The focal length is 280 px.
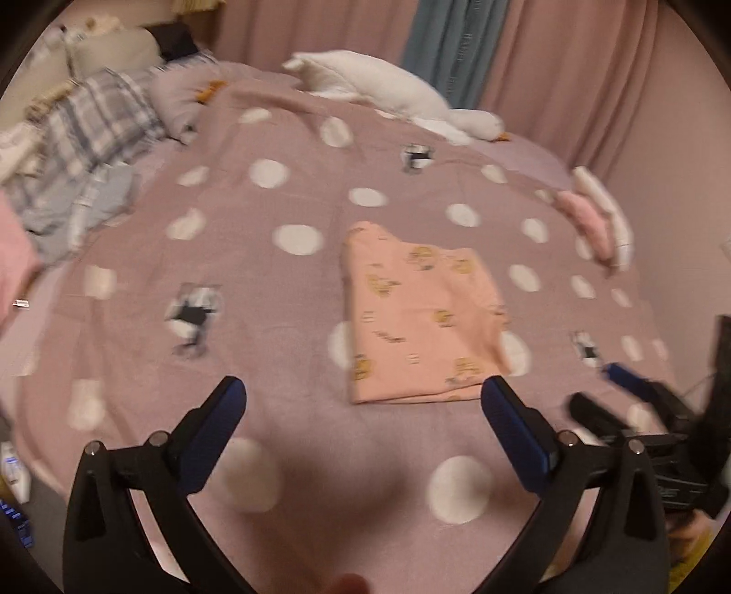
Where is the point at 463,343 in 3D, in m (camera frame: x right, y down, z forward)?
(0.112, 0.052, 0.309)

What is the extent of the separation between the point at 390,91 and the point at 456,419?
761mm

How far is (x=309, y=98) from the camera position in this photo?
509 millimetres

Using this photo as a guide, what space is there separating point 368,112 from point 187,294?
0.568m

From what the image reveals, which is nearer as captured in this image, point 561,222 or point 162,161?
point 162,161

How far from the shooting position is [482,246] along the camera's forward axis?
49.6 cm

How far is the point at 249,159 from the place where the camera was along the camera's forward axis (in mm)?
461

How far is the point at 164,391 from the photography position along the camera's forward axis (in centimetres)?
21.5

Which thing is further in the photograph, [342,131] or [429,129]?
[429,129]

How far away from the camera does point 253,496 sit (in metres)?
0.180

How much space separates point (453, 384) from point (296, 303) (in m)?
0.203

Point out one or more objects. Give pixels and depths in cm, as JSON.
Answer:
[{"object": "mauve polka-dot bedspread", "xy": [274, 283], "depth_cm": 33.9}]

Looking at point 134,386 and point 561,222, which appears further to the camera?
point 561,222

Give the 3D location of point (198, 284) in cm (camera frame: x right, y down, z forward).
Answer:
(-21.4, -1.9, 31.1)

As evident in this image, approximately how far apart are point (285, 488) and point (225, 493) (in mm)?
55

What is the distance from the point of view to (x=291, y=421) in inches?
9.28

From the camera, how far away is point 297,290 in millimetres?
341

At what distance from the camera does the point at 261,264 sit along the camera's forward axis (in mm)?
353
